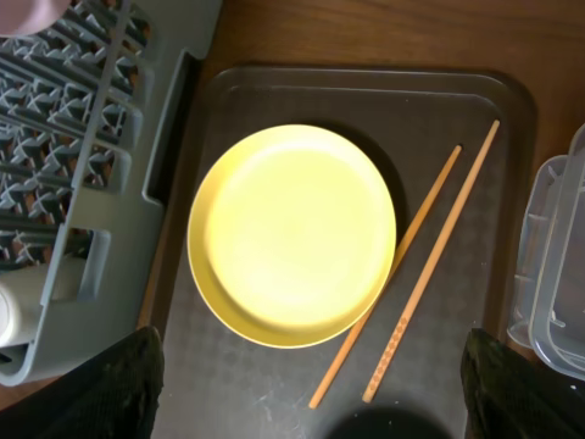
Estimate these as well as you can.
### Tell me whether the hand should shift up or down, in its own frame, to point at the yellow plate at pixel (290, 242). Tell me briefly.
Shift down.

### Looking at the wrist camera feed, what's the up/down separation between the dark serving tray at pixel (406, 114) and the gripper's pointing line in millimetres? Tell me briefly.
13 millimetres up in the wrist view.

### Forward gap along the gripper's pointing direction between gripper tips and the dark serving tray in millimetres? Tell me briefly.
About 263 millimetres, forward only.

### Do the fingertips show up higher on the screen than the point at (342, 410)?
Yes.

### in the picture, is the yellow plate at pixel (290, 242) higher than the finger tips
Yes.

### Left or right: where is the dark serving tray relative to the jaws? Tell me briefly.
For the dark serving tray, it's right.

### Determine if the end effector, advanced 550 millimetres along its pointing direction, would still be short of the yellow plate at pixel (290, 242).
No

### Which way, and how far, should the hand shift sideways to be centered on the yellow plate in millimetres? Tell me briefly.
For the yellow plate: 16 millimetres left.

